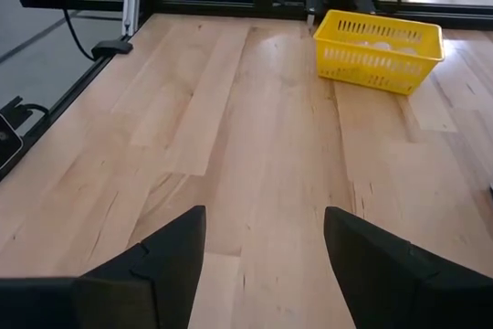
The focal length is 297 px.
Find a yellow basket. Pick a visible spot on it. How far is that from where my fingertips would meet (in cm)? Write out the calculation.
Where the fingertips would meet: at (271, 217), depth ~ 10.9 cm
Yellow basket: at (377, 50), depth ~ 35.7 cm
Ahead = object depth - fingertip depth = 35.7 - 10.9 = 24.8 cm
Right of the fingertips ~ 15.3 cm
Down from the fingertips ~ -16.0 cm
Total distance = sqrt(ahead**2 + right**2 + down**2) = sqrt(24.8**2 + 15.3**2 + (-16.0)**2) = 33.2 cm
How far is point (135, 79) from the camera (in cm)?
41.1
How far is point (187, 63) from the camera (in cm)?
44.0
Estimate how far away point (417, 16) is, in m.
0.53
